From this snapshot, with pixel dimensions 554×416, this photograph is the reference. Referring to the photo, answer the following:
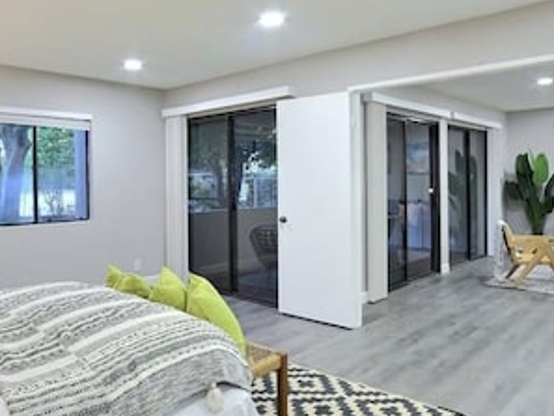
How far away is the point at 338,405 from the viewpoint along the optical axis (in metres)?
2.86

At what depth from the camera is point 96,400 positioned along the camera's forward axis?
1.63 meters

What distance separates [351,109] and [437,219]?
300 cm

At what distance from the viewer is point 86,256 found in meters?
5.17

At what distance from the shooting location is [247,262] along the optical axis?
18.1 feet

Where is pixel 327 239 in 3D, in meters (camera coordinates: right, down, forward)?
(0.44, 0.27, 4.44)

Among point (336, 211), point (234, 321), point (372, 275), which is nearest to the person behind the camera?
point (234, 321)

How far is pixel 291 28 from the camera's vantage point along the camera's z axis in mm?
3624

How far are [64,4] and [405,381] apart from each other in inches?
127

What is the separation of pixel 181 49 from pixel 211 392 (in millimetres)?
3010

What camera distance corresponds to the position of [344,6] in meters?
3.17

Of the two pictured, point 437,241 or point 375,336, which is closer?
point 375,336

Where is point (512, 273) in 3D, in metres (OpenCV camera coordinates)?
(2.96, 0.81, 6.43)

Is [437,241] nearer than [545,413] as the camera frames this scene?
No

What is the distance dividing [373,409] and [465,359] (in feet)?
3.73

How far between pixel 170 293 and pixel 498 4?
274cm

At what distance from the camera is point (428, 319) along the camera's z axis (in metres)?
4.58

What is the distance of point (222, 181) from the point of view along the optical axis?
5.54 meters

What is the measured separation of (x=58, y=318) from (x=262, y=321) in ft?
8.37

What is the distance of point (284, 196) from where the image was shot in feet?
15.6

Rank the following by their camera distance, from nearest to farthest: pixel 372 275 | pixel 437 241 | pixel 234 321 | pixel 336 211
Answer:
pixel 234 321 < pixel 336 211 < pixel 372 275 < pixel 437 241

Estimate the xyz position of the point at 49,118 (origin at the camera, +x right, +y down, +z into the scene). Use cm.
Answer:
(-232, -92, 483)

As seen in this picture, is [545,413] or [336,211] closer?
[545,413]
